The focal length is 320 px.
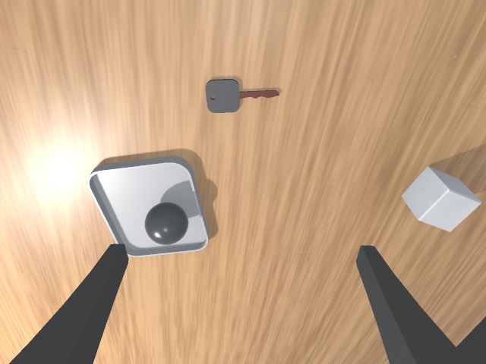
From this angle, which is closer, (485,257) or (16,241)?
(16,241)

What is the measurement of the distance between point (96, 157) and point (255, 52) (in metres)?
0.165

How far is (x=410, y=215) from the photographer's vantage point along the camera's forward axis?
1.070 feet

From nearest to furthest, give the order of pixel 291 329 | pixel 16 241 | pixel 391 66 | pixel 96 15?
pixel 96 15 < pixel 391 66 < pixel 16 241 < pixel 291 329

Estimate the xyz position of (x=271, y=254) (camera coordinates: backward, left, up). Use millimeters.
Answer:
(-357, -32, -81)

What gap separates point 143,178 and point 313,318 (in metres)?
0.295

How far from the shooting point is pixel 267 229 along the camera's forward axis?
1.099 ft

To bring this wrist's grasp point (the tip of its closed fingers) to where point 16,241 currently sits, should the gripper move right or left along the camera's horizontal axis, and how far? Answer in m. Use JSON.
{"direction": "left", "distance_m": 0.241}

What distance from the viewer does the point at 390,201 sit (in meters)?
0.316

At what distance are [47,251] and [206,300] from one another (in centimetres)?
19.1

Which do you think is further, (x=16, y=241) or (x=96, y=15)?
(x=16, y=241)

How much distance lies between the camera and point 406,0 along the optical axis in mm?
216

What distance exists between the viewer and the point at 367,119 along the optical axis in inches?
10.46

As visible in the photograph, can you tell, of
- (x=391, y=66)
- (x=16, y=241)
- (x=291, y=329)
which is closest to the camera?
(x=391, y=66)

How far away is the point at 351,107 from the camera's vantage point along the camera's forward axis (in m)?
0.259

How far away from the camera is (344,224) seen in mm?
333

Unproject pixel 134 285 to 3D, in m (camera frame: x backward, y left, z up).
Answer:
(-0.385, 0.130, -0.125)

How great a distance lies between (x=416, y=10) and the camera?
220 mm

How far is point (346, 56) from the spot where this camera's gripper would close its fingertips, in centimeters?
18.9

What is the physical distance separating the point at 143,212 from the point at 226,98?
5.66 inches

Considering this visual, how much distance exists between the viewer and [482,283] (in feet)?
1.281

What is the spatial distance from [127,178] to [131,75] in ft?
0.311

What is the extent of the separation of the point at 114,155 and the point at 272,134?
0.140 metres

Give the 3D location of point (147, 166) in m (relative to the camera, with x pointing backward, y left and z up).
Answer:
(-0.276, 0.082, 0.013)

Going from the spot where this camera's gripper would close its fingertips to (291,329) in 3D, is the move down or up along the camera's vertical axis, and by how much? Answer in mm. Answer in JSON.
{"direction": "down", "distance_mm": 181}

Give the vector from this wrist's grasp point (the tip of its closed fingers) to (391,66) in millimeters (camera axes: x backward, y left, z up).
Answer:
(-131, -112, 112)
